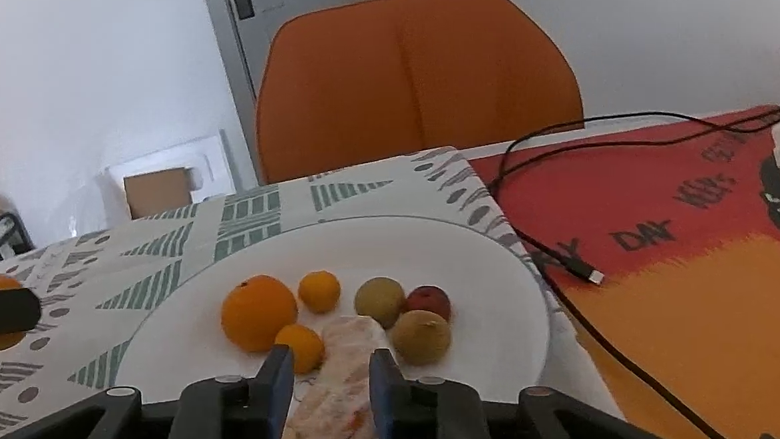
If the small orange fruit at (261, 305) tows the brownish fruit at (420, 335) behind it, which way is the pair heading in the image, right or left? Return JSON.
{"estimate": "left"}
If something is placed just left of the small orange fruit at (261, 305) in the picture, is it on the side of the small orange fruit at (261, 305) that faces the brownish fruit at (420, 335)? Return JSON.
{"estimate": "no"}
